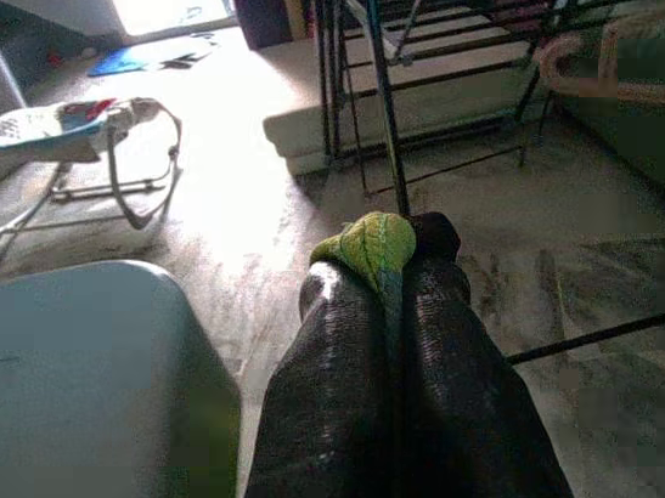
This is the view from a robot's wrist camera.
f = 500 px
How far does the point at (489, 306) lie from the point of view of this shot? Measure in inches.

37.5 inches

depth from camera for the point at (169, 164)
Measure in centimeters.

151.9 centimeters

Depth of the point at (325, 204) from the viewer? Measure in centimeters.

127.5 centimeters

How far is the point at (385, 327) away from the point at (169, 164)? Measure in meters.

1.555 meters

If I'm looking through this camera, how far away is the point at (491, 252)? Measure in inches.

41.8 inches

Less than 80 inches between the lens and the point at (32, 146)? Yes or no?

yes

